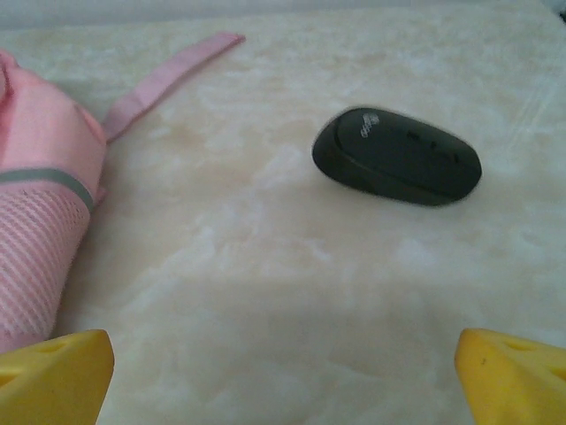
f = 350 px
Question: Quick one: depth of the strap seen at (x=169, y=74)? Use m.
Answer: 0.31 m

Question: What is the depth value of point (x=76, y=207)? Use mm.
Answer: 176 mm

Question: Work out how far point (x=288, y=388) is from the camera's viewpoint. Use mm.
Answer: 144 mm

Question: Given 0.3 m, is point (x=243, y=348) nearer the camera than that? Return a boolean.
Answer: true

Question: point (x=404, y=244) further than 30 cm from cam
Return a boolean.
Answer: false

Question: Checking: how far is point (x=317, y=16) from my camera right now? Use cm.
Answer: 38 cm

